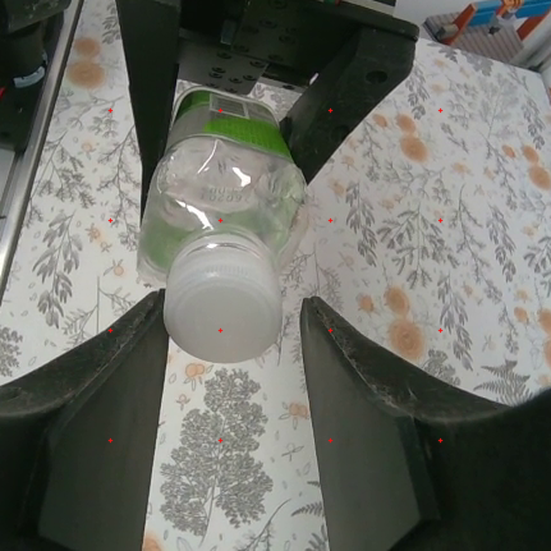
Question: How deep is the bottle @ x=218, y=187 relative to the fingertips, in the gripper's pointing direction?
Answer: 35 millimetres

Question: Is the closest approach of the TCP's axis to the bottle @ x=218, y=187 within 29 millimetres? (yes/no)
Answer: Yes

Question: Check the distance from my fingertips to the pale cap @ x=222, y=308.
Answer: 18 millimetres

